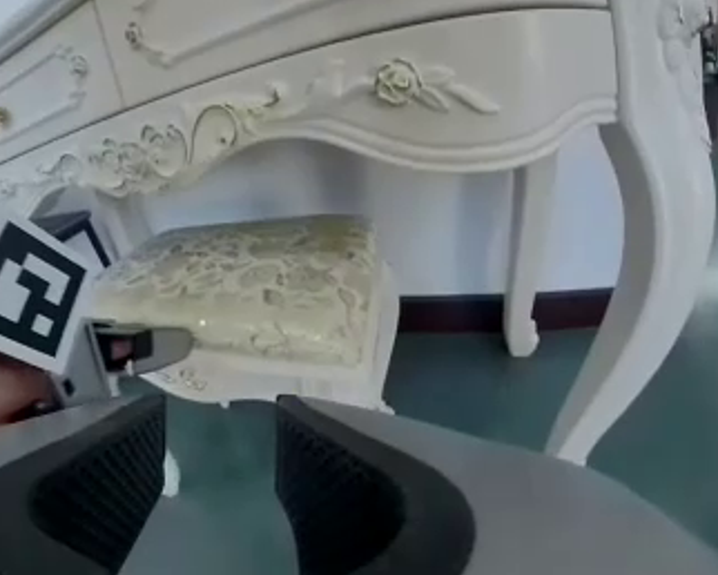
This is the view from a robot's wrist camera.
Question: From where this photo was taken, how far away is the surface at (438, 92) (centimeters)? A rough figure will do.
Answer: around 20 centimeters

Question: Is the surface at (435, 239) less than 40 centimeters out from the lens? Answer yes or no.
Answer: no

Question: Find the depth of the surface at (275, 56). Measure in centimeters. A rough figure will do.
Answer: around 20 centimeters

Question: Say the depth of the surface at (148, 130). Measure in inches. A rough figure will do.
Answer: around 9 inches

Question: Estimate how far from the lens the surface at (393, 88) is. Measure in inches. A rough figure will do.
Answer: around 8 inches

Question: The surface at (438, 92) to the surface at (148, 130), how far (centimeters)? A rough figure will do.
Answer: around 24 centimeters

